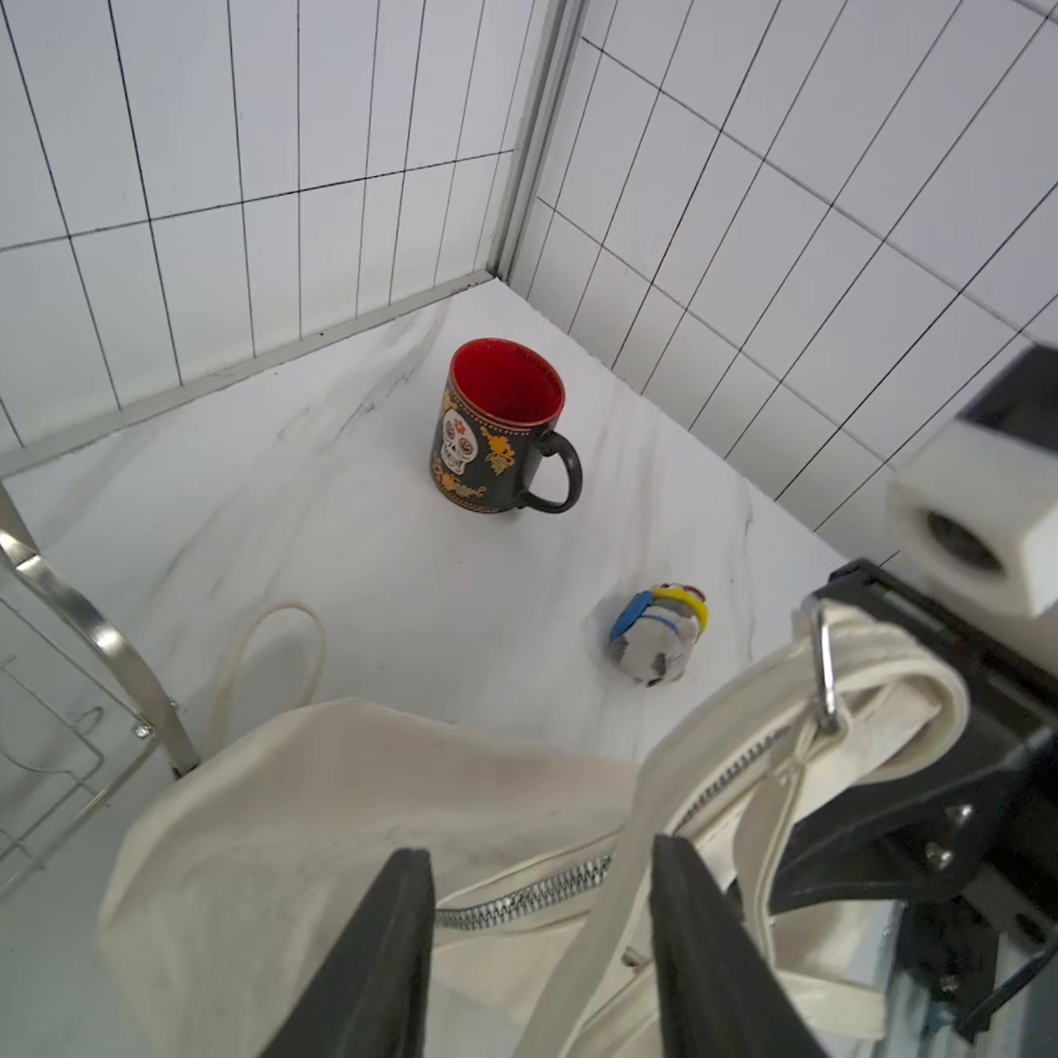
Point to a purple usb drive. No purple usb drive in view, so I can't say.
